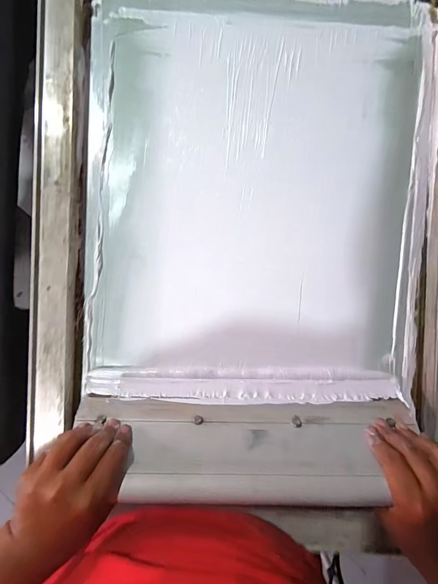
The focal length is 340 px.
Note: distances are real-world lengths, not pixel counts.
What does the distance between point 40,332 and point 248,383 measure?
23.5cm

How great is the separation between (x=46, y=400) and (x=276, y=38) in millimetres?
475

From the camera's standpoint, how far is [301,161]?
15.64 inches

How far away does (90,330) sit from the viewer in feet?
1.281

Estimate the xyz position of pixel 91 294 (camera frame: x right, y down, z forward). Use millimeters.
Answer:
(-147, 4, 390)

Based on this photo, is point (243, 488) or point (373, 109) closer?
point (243, 488)

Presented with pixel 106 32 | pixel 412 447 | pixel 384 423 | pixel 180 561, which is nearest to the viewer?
pixel 180 561

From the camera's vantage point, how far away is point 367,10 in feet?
1.316

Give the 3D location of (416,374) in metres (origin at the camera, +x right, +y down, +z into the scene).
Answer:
(0.228, 0.096, 0.403)

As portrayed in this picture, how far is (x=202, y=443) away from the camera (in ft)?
1.078

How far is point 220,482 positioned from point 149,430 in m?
0.084

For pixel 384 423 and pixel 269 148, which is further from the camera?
pixel 269 148

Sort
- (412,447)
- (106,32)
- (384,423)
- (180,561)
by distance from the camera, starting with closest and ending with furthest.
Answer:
(180,561)
(412,447)
(384,423)
(106,32)

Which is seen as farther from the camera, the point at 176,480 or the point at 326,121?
the point at 326,121

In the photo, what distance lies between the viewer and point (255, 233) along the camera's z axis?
40.1 cm

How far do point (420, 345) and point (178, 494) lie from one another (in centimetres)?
30.9

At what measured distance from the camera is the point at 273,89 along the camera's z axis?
39.7 cm

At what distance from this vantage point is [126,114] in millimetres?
391

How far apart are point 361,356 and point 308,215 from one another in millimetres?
171

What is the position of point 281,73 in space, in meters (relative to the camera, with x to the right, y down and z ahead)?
(0.070, -0.246, 0.397)

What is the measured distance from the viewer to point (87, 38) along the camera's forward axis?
0.388 meters

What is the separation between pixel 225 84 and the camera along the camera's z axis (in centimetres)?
39.4

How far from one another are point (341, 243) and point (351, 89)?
0.176 meters
